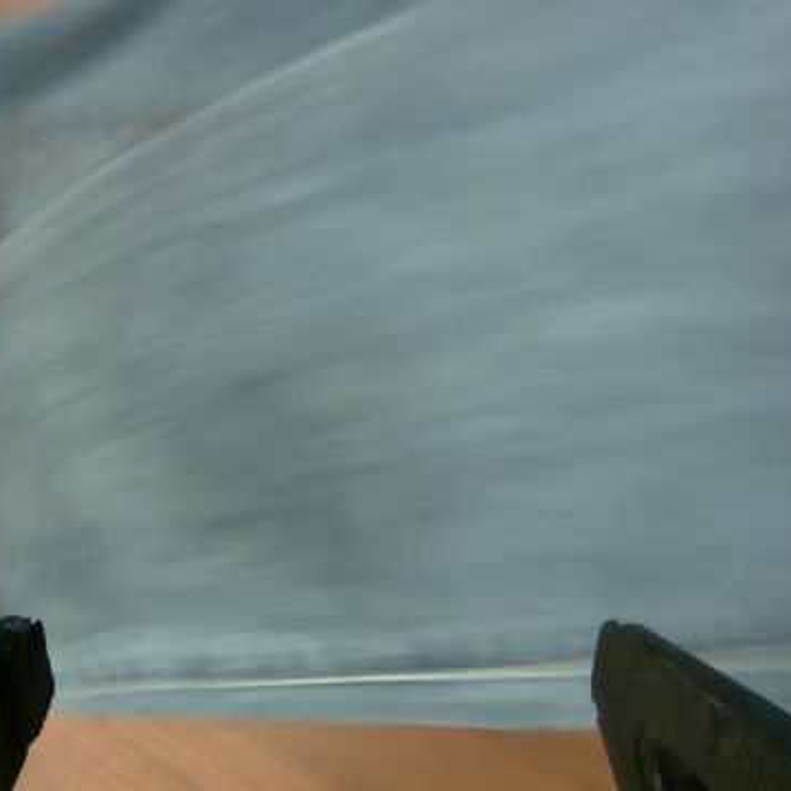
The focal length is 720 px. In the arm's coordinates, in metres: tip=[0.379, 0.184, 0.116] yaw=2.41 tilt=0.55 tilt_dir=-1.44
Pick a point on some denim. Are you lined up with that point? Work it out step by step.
Denim: at (359, 339)
Spot straight below the gripper: (503, 480)
Offset right in the picture ≈ -0.046 m
Offset up in the picture ≈ 0.041 m
Picture right, in the arm's axes = (cos(yaw), sin(yaw)) = (cos(2.41), sin(2.41)) = (-0.744, 0.668)
Picture up, in the arm's axes = (-sin(yaw), cos(yaw)) = (-0.668, -0.744)
Move = offset right × picture right + offset up × picture up = -0.046 × (-0.744, 0.668) + 0.041 × (-0.668, -0.744) = (0.007, -0.061) m
New position = tip + move = (0.379, 0.184) + (0.007, -0.061) = (0.386, 0.123) m
Length of the move = √(0.007² + (-0.061)²) = 0.061 m
Lined up (within 0.02 m)? 0.061 ≥ 0.02, so no
